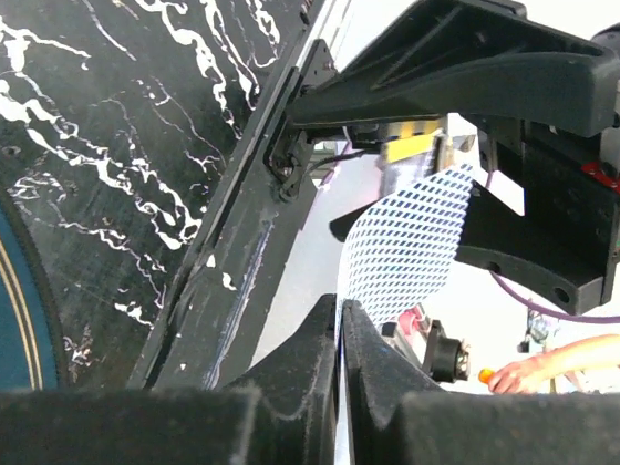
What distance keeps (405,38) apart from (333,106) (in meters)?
0.044

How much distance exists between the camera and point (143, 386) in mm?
391

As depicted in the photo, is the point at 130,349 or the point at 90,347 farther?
the point at 130,349

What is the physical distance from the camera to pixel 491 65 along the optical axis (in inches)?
5.78

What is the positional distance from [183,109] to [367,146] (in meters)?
0.204

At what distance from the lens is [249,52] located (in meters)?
0.482

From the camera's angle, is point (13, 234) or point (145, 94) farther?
point (145, 94)

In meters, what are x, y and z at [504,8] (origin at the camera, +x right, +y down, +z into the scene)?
(0.069, -0.079, 0.165)

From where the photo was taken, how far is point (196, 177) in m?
0.428

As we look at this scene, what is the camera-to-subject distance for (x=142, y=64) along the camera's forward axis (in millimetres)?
368

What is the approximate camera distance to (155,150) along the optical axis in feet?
1.265

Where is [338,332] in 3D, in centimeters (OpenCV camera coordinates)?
(0.7, 2.3, 11.0)

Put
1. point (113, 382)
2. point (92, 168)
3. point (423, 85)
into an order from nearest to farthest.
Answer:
1. point (423, 85)
2. point (92, 168)
3. point (113, 382)

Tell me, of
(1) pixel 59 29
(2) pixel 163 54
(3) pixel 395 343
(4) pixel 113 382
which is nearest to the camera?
(1) pixel 59 29

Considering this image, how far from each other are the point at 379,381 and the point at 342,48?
0.645 meters

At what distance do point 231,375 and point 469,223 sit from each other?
345 millimetres

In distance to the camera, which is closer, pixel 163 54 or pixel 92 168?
pixel 92 168

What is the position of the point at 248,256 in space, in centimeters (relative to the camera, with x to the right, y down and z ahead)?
(-6.3, 2.5, 50.5)

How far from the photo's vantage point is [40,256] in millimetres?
308

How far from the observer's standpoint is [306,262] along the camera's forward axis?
0.612 m

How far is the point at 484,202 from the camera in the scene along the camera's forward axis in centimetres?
22.3

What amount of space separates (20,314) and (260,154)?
28.1 cm

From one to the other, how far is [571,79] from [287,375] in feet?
0.368
